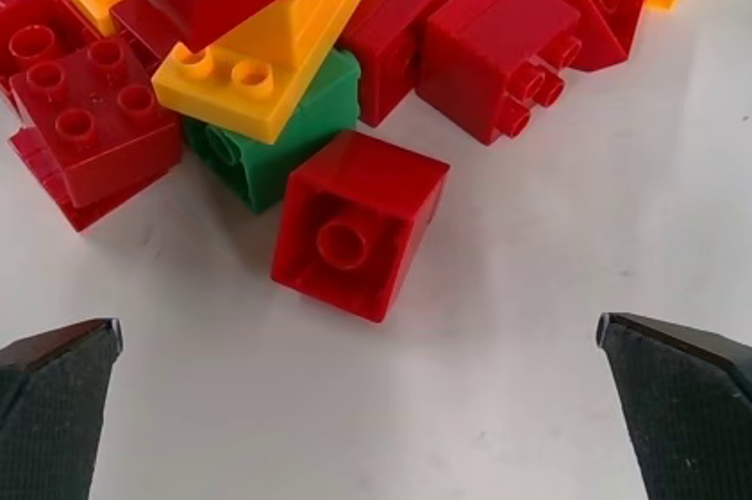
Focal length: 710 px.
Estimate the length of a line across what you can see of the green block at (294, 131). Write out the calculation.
Real size ≈ 4.2 cm
Edge pixels: (213, 169), (356, 103)
Size in the image = √((356 − 213)² + (169 − 103)²) = 157 px
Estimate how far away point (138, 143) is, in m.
0.163
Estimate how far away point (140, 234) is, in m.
0.186
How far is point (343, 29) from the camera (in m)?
0.171
